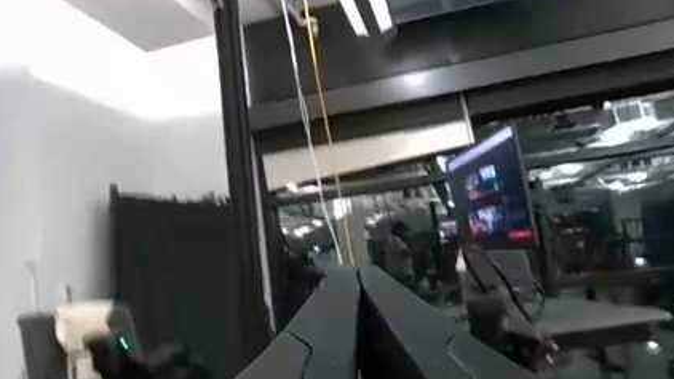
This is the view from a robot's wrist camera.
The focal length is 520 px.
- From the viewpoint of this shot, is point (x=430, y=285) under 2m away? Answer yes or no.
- no
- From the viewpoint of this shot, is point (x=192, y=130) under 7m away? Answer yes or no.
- yes
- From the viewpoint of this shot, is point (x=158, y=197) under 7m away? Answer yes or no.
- yes
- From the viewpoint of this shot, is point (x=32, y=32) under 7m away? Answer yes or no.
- yes
